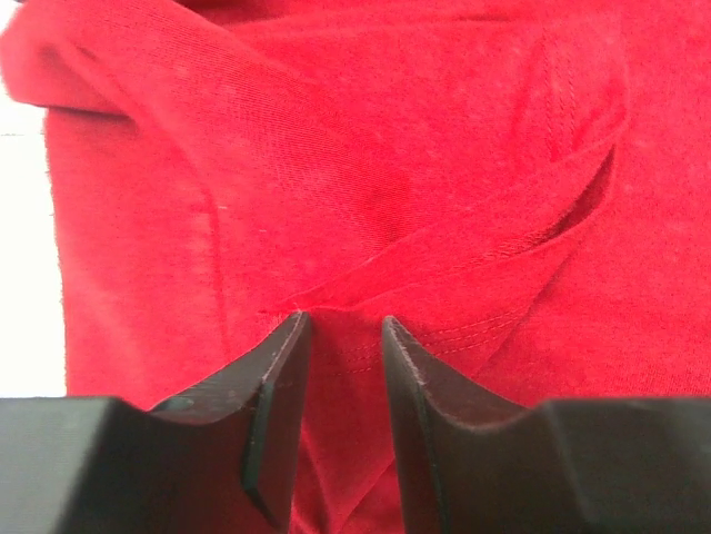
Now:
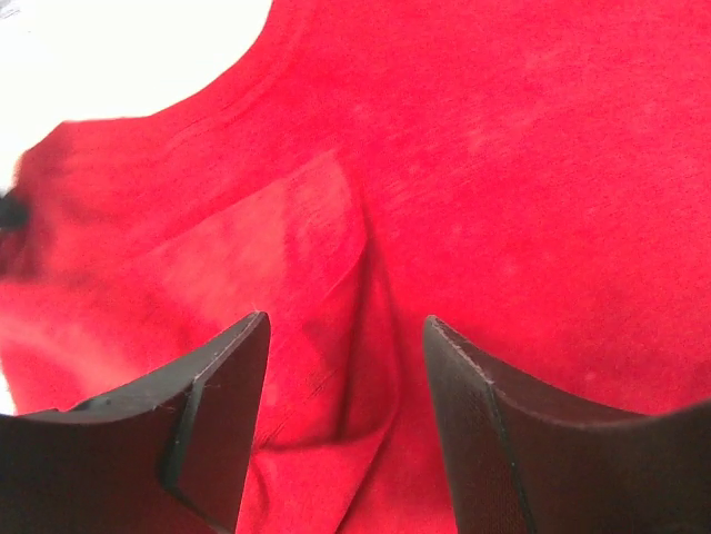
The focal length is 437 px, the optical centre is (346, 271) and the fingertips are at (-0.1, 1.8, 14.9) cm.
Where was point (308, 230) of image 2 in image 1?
[549, 94]
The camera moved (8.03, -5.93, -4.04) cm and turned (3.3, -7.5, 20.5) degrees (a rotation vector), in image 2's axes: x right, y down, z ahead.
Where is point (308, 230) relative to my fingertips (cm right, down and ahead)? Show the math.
Same point in image 1: (549, 94)
Lens distortion: small
Without the rotation = (549, 94) rotated by (-3.3, 7.5, -20.5) degrees = (540, 41)
Parallax in x = 540 - 308 = 232 px
Pixels from centre = 540 - 346 = 194 px
Depth = (focal length * move right - pixels from centre * move ahead) / parallax = (437 * 8.03 - 194 * (-4.04)) / 232 = (3509.11 - (-783.76)) / 232 = 4292.87 / 232 = 18.5 cm
Right of the camera = (x - centre x) * depth / focal length = (308 - 346) * 18.5 / 437 = -1.6 cm
Down from the camera = (y - centre y) * depth / focal length = (230 - 271) * 18.5 / 437 = -1.7 cm
From the fingertips = (right, down, depth) - fingertips = (-1.6, -1.7, 18.5) - (-0.1, 1.8, 14.9) = (-1.5, -3.5, 3.6) cm
Between the fingers? no
